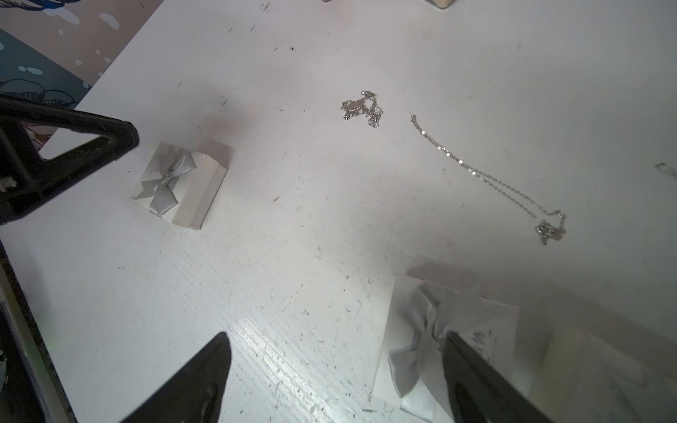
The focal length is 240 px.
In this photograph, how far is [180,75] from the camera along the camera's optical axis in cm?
35.3

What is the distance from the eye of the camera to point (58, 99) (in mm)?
429

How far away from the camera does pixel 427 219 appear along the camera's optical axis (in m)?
0.206

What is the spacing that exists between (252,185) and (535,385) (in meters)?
0.282

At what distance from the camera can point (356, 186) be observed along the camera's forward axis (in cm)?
23.2

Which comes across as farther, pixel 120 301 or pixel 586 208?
pixel 120 301

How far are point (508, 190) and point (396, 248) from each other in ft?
0.334

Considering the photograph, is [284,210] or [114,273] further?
[114,273]

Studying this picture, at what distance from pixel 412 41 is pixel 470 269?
23.0 cm

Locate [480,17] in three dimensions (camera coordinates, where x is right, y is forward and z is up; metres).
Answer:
(0.151, 0.249, 0.187)

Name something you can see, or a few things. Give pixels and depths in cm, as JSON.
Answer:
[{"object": "bowed box", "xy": [205, 175], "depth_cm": 26.5}]

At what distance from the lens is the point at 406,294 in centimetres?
15.9

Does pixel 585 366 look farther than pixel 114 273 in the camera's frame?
No

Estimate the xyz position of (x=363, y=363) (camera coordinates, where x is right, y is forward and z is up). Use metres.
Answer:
(0.021, 0.188, -0.114)

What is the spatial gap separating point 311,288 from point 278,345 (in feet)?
0.175

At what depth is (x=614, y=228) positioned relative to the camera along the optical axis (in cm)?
17.1

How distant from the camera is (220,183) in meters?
0.279

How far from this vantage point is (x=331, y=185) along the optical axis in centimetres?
23.9
